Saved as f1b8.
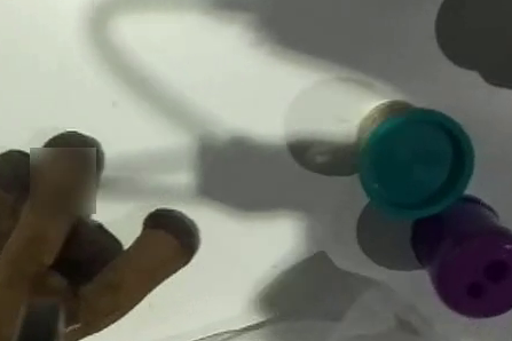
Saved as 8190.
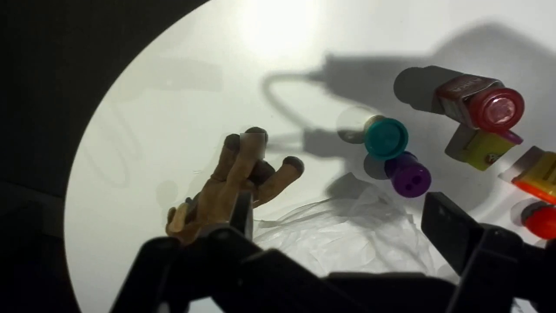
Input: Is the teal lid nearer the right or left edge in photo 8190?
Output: right
